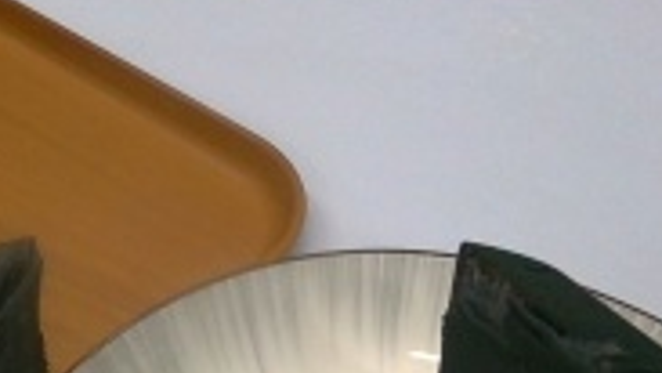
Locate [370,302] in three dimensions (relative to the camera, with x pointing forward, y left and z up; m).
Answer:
(0.192, -0.009, -0.028)

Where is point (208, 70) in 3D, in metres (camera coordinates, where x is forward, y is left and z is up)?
(0.291, 0.046, 0.042)

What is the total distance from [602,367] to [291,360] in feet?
0.382

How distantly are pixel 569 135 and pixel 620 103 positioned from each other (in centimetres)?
2.9

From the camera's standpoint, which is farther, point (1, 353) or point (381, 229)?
point (381, 229)

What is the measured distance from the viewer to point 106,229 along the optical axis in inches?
8.74

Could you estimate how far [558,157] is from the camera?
278 millimetres

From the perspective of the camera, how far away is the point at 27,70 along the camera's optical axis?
27.5cm

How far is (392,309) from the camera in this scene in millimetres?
192

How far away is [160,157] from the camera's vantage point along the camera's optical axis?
0.814ft

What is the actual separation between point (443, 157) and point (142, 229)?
0.103 m

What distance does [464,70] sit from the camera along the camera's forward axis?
309 mm

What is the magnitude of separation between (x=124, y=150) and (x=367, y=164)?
7.8 centimetres

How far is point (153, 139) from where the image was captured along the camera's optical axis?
25.4 cm

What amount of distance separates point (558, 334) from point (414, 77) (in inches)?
8.92

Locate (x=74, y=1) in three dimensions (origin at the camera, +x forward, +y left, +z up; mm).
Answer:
(316, 105, 76)

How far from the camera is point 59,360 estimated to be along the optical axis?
0.612 feet

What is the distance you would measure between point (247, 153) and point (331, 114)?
45 millimetres

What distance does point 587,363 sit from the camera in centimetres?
7.7
